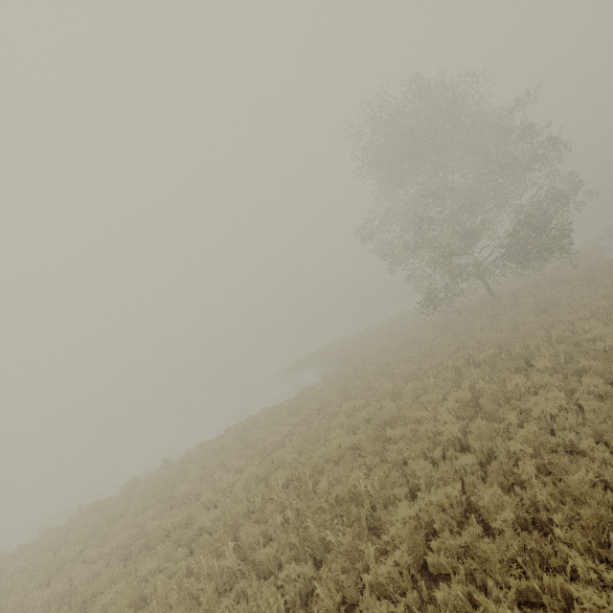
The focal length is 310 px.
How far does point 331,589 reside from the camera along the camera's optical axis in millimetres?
5195

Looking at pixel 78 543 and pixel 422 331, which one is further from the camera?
pixel 422 331

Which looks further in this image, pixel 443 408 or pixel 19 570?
pixel 19 570

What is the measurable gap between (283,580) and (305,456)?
15.1 ft

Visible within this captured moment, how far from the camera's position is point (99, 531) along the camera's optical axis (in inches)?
431

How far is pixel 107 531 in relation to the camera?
10938mm

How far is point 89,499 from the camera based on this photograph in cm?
1816

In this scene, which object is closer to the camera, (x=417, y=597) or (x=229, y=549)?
(x=417, y=597)

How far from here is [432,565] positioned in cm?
512

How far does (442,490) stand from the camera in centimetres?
588

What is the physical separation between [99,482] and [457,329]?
26.5 metres

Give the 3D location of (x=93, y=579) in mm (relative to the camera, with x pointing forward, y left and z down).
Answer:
(8961, 6231, 7995)

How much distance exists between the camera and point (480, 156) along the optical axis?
2255 centimetres

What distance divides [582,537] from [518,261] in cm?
2010

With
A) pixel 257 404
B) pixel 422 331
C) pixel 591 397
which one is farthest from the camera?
pixel 257 404

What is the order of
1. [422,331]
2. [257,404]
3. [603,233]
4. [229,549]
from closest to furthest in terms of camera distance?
[229,549]
[422,331]
[257,404]
[603,233]

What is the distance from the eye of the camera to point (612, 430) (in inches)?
249

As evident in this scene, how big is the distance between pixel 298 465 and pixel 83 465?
32.9 meters

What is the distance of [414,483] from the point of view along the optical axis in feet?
22.9

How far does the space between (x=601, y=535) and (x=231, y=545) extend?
688cm

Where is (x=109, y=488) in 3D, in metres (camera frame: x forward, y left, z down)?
(18.61, 11.95, 11.08)
